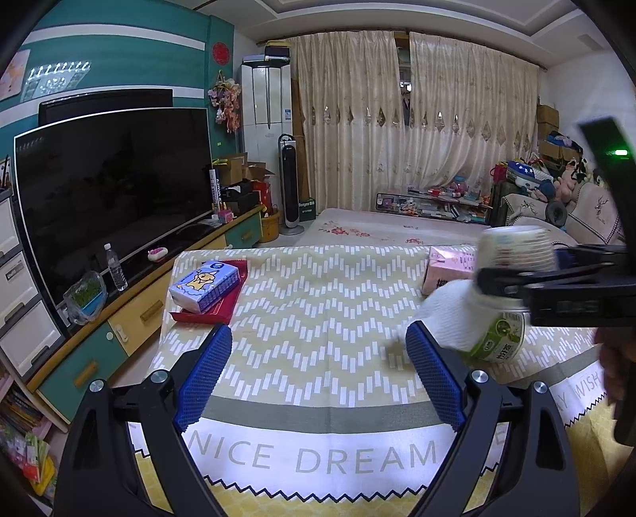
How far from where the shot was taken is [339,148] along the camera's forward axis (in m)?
2.56

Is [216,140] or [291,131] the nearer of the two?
[216,140]

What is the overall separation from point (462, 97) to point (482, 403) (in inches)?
118.78

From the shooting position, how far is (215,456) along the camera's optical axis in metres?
0.12

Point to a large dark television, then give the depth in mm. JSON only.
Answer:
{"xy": [111, 186], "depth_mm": 928}

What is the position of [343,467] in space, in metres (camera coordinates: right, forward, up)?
(0.018, 0.115, -0.132)

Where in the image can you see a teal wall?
[119,47]

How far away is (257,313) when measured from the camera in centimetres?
25.5

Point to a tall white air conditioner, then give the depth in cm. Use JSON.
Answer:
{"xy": [265, 131], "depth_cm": 213.7}

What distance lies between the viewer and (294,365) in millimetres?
196

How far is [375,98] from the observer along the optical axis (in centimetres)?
220.2

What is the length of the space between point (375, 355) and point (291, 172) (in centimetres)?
222.8

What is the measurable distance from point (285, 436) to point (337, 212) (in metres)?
2.39

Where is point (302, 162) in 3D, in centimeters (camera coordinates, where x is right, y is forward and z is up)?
(-14.7, 254.2, 110.9)

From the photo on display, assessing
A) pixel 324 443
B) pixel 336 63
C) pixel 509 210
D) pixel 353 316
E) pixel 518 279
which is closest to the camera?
pixel 518 279

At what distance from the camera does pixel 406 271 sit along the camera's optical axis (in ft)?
1.02

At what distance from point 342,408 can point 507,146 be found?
3.16 meters

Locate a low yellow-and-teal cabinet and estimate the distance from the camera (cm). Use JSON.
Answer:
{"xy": [131, 313], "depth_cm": 90.3}

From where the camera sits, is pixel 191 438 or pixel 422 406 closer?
pixel 191 438

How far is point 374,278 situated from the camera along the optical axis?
30.7 centimetres

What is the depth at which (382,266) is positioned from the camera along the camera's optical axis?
314 millimetres
